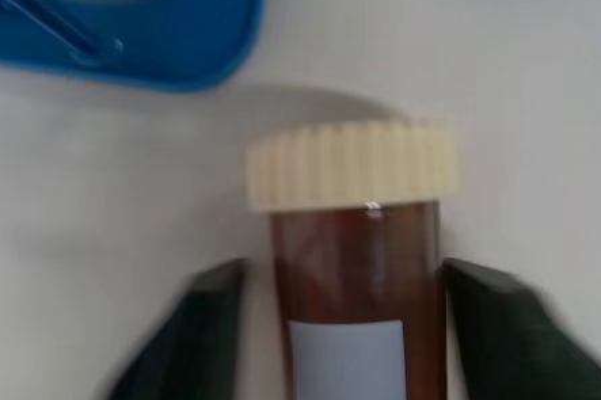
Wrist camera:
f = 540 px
[request] Does the pale-yellow cap fit in 2.4 centimetres of space side to side? Write 1 for yes and 0 for no.
[reply] 1
[request] How long is the pale-yellow cap please? No need to be exact. Say it as you would aloud.
[reply] Three centimetres.
[request] Guess how far the pale-yellow cap is from the lens. No need to be exact. Say it as you would aloud.
[reply] Eight centimetres.
[request] what depth is the brown tube at
No need to be exact. Say it as you would aloud.
[reply] Eight centimetres.
